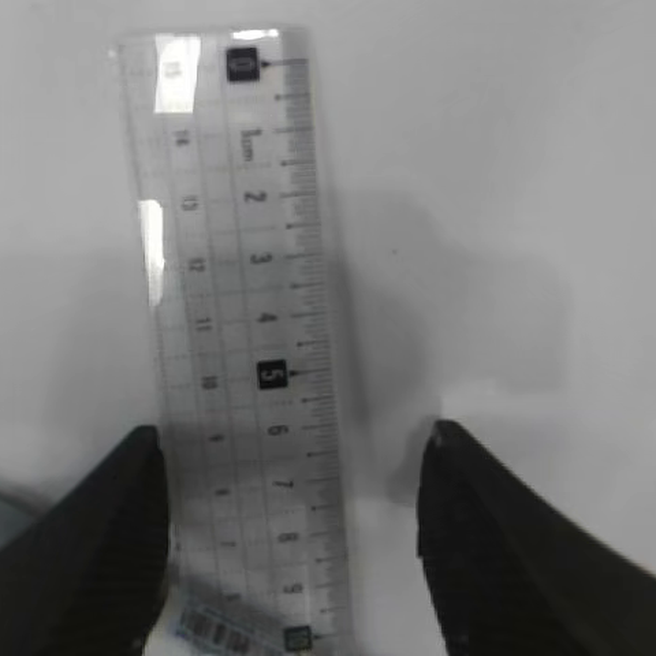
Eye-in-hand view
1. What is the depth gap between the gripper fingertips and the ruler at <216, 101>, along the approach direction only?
1.3 cm.
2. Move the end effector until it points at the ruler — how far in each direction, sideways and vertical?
Left: 1.1 cm, up: 5.8 cm.
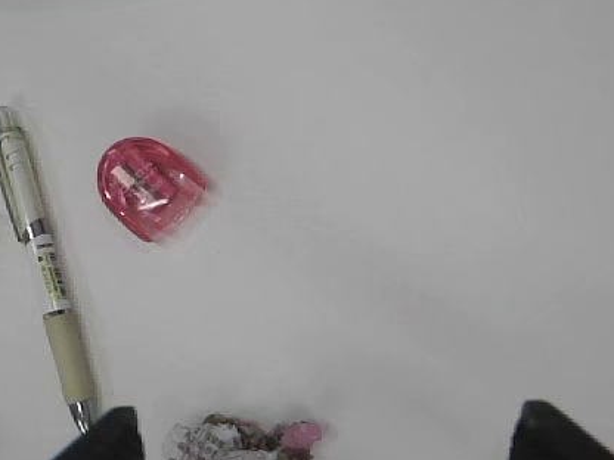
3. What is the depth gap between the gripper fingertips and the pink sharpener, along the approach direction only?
19.4 cm.
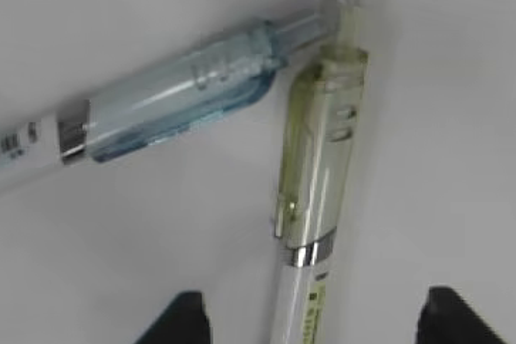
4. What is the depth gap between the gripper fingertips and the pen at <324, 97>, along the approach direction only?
4.7 cm.
